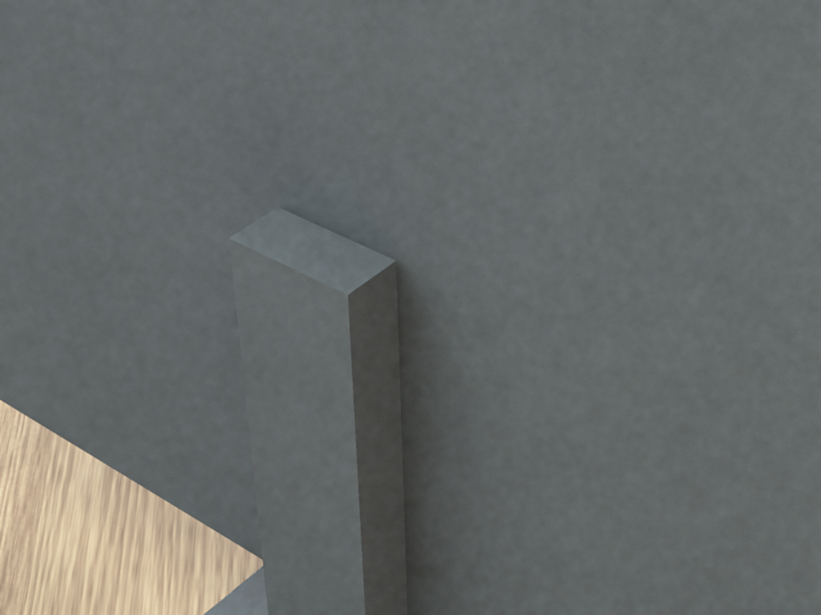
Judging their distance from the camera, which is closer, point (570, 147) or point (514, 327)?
point (570, 147)

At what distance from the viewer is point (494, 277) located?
1.755 ft

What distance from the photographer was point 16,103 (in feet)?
2.21

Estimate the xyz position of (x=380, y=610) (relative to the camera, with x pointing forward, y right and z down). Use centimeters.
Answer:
(64.5, -1.2, 11.9)

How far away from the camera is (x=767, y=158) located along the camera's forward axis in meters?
0.44

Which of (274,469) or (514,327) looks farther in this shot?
(274,469)

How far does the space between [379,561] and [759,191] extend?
24.7 cm

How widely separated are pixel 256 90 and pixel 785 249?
0.20 metres

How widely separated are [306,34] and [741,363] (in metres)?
0.18

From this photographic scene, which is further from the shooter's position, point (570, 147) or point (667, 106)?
point (570, 147)

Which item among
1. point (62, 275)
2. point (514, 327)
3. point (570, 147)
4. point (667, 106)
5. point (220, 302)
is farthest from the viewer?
point (62, 275)

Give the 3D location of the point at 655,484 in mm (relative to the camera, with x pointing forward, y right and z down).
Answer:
(533, 79, 57)

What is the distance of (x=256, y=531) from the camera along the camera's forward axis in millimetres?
713

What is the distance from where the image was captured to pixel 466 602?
0.64 meters

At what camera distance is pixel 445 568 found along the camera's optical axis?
0.63 meters

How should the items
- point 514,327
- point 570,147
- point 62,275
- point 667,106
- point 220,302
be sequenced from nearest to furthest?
1. point 667,106
2. point 570,147
3. point 514,327
4. point 220,302
5. point 62,275

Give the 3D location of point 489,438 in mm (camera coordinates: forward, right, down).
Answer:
(577, 28, 46)

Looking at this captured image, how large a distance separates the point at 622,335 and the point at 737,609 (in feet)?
0.34

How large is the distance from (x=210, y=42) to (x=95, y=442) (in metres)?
0.26

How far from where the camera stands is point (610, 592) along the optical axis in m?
0.57

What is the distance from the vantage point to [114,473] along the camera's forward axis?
35.20 inches

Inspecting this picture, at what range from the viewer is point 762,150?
44.1 cm

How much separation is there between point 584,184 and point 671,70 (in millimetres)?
54
